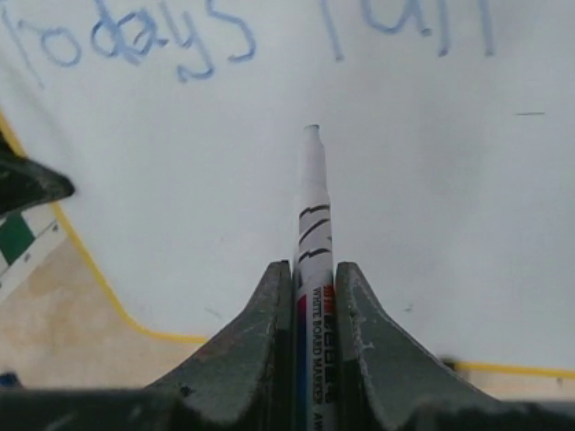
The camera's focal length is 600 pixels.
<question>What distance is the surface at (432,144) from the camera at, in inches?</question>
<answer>Around 9.9 inches.</answer>
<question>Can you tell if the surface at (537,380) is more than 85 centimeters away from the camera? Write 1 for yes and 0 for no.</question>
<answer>0</answer>
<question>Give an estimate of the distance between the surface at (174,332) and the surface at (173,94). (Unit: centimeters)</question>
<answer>They're about 20.1 centimeters apart.</answer>
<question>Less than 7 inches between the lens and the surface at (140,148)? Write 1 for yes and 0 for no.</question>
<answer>0</answer>
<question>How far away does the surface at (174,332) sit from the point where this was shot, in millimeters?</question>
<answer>426 millimeters, roughly.</answer>
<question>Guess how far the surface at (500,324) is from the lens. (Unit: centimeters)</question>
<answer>31.2 centimeters or so.</answer>
